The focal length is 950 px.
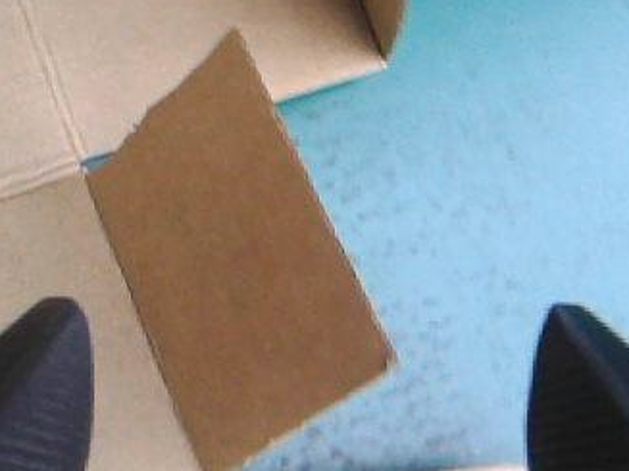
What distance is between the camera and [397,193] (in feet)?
1.025

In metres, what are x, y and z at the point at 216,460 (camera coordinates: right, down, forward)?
(-0.026, 0.059, 0.261)

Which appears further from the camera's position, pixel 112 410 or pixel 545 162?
pixel 545 162

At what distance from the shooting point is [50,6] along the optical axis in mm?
272

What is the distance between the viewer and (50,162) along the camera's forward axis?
0.874 feet

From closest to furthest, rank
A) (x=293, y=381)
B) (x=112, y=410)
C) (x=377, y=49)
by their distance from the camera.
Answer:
(x=293, y=381)
(x=112, y=410)
(x=377, y=49)

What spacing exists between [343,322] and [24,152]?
117mm

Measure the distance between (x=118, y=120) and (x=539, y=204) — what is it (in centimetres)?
14.9

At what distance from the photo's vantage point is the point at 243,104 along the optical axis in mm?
204

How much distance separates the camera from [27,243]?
0.261 meters

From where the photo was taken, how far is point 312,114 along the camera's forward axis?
305mm

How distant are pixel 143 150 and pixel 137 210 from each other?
1.9cm

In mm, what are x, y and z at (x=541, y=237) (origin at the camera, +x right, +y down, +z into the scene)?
(78, 0, 332)

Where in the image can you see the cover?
[247,260]

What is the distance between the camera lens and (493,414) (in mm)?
314

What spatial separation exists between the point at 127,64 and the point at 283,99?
0.051 meters

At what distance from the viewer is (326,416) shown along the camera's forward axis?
29.2cm

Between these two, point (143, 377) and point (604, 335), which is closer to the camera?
point (604, 335)
